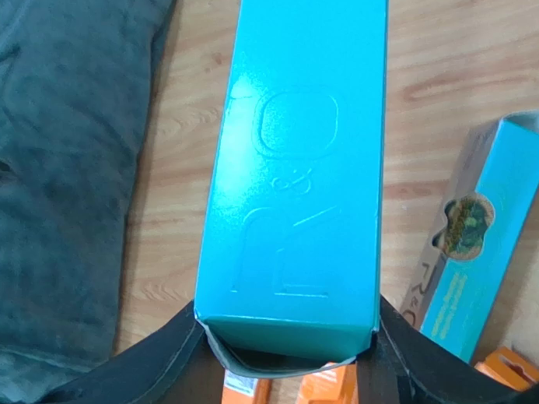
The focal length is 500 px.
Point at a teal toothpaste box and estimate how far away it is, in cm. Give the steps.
Position in the image: (299, 174)
Endpoints: (214, 166), (382, 171)
Size in pixels = √((382 − 214)² + (171 − 166)²) = 168 px
Physical size ≈ 3.9 cm
Depth = focal length × physical size ÷ size in pixels = 500 × 3.9 ÷ 168 = 11.6 cm
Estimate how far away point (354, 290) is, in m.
0.10
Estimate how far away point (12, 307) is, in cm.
52.5
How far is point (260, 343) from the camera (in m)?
0.12
